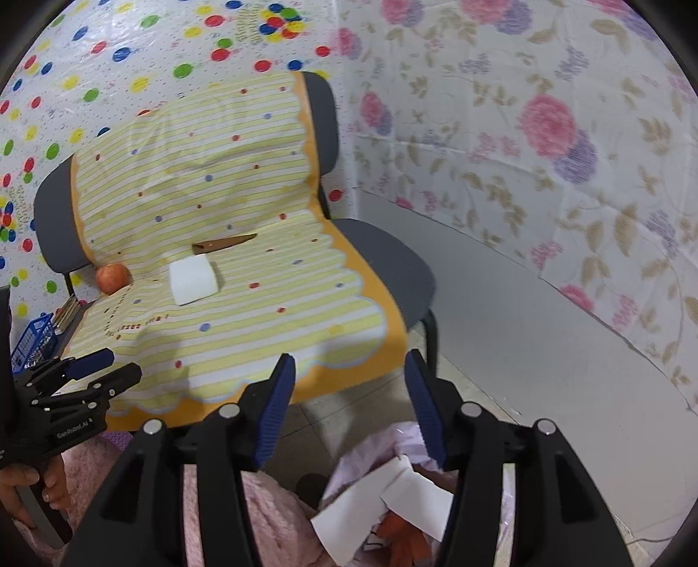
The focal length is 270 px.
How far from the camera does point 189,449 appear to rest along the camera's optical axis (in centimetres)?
6.1

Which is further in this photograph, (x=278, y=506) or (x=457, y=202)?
(x=457, y=202)

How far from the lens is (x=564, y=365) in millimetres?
397

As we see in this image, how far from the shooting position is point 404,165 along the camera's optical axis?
0.619 meters

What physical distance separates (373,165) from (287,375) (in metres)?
0.751

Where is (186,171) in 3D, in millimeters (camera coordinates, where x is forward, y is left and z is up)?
(417, 317, 240)

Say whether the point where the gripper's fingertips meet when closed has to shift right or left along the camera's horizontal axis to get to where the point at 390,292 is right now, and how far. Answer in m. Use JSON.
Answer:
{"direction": "right", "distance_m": 0.048}

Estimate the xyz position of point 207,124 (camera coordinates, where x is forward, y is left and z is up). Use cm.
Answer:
(40.3, 28.0, 33.8)

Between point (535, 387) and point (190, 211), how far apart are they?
84.6 cm

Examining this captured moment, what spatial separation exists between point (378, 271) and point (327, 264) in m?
0.077

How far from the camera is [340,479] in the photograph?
0.309 metres

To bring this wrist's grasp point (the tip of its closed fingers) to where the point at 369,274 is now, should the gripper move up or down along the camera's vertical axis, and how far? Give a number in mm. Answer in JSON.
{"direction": "up", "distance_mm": 62}

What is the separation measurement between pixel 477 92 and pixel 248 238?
1.783 ft

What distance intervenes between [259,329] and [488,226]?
1.522ft

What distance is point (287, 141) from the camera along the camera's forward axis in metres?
0.463

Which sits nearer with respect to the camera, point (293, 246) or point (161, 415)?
point (161, 415)

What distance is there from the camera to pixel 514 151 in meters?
0.354

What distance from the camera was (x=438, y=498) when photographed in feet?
0.995

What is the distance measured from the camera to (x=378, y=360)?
0.277 meters

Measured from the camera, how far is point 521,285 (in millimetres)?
454

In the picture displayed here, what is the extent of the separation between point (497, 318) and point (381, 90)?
639 mm

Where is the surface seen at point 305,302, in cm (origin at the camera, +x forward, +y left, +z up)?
(32.0, 5.1, -1.0)

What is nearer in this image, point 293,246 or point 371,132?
point 293,246

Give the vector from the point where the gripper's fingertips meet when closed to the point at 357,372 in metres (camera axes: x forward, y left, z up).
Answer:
(0.140, -0.008, -0.044)

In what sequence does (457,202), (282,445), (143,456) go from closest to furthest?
(143,456) → (457,202) → (282,445)

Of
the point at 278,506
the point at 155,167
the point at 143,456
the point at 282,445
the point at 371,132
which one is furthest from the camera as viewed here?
the point at 371,132

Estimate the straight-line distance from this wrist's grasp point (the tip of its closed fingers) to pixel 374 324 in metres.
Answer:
0.159
